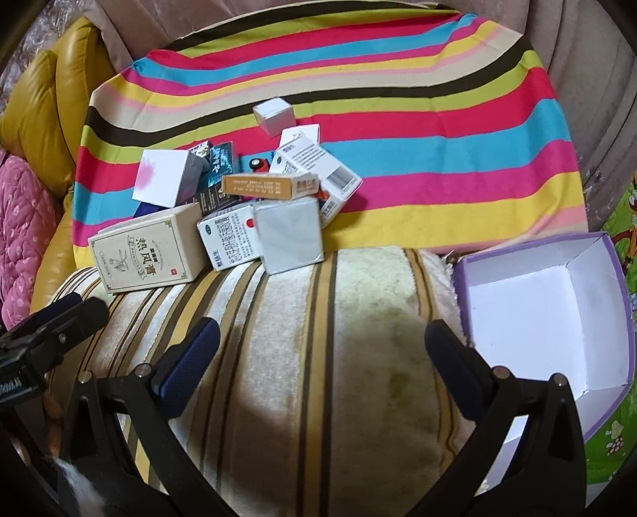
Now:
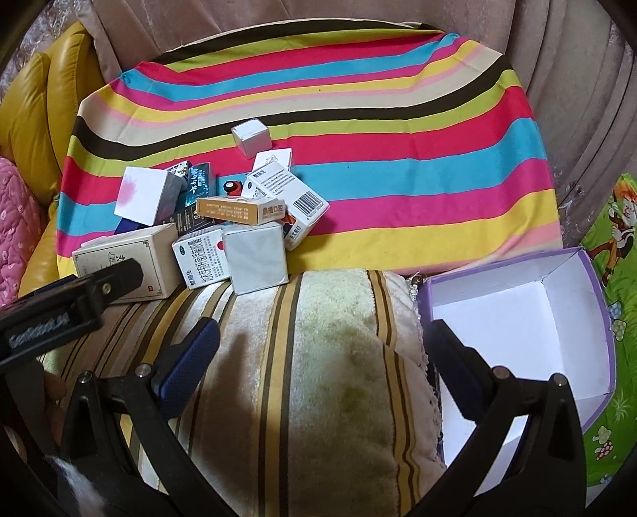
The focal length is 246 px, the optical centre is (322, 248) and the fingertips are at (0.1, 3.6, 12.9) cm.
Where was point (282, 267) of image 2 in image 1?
[318, 244]
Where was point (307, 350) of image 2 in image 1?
[349, 332]
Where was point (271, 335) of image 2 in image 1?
[309, 317]
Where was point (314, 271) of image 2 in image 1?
[348, 249]
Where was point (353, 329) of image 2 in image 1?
[396, 309]
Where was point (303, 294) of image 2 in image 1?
[341, 272]
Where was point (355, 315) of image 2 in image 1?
[397, 294]
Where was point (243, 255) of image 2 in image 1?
[277, 232]
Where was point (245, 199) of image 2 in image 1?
[275, 174]
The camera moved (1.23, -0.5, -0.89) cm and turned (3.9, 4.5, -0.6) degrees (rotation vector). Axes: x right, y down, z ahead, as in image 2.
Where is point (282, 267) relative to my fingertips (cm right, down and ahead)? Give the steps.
Match in image 1: (318, 244)
Lens distortion: small
Without the rotation = (318, 244) rotated by (-3.9, -4.5, 0.6) degrees = (299, 261)
Disparity in x = 299 - 282 = 17 px
Pixels from centre = 299 - 322 = -23 px
Depth = (focal length * move right - pixels from centre * move ahead) / disparity = (246 * 1.23 - (-23) * (-0.89)) / 17 = (302.58 - 20.47) / 17 = 282.11 / 17 = 16.6 cm
Right of the camera = (x - centre x) * depth / focal length = (282 - 322) * 16.6 / 246 = -2.7 cm
Down from the camera = (y - centre y) * depth / focal length = (267 - 248) * 16.6 / 246 = 1.3 cm
Offset = (right, down, depth) - fingertips = (-2.7, 1.3, 16.6) - (0.1, 3.6, 12.9) = (-2.8, -2.3, 3.7) cm
Between the fingers? no
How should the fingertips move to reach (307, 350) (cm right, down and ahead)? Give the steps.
Match in image 1: (349, 332)
Lens distortion: too large to triangulate
Estimated depth ≈ 12.3 cm
Right of the camera ≈ -0.8 cm
Down from the camera ≈ 5.5 cm
Offset = (right, down, depth) - fingertips = (-0.8, 5.5, 12.3) - (0.1, 3.6, 12.9) = (-0.9, 1.9, -0.6) cm
Between the fingers? maybe
